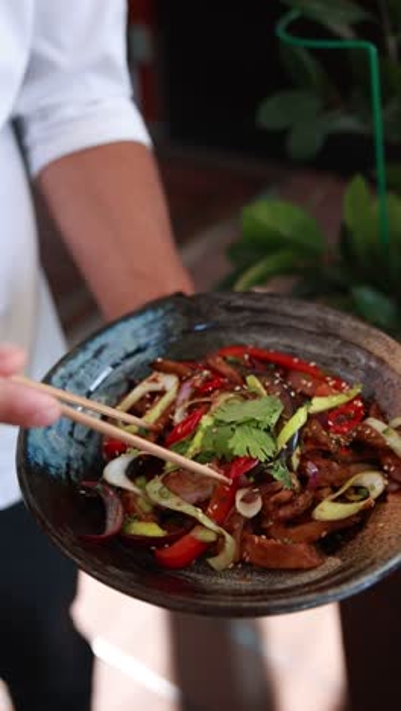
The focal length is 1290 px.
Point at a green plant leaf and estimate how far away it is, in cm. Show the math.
Location: (283, 227)
Opposite edges: (242, 213), (324, 240)
Span in the image = sqrt((324 - 242)**2 + (240 - 213)**2) = 86 px
True span ~ 9.1 cm
Distance from the camera = focal length * true span / span in the image = 1290 * 9.1 / 86 = 136.5 cm
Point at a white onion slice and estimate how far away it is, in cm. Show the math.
Location: (356, 506)
Opposite edges: (315, 518), (383, 477)
Span in the image = sqrt((383 - 315)**2 + (518 - 477)**2) = 79 px
True span ~ 5.1 cm
Distance from the camera = focal length * true span / span in the image = 1290 * 5.1 / 79 = 83.3 cm
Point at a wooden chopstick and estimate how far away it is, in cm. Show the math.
Location: (142, 444)
Opposite edges: (61, 409), (230, 482)
Span in the image = sqrt((230 - 61)**2 + (482 - 409)**2) = 184 px
True span ~ 11.3 cm
Distance from the camera = focal length * true span / span in the image = 1290 * 11.3 / 184 = 79.2 cm
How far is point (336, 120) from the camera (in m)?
1.414
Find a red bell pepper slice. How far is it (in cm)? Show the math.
Location: (272, 359)
Opposite edges: (221, 348), (322, 371)
Span in the image = sqrt((322 - 221)**2 + (371 - 348)**2) = 104 px
True span ~ 7.5 cm
Distance from the camera = focal length * true span / span in the image = 1290 * 7.5 / 104 = 93.0 cm
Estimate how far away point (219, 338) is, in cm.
95.7
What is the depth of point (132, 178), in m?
1.054
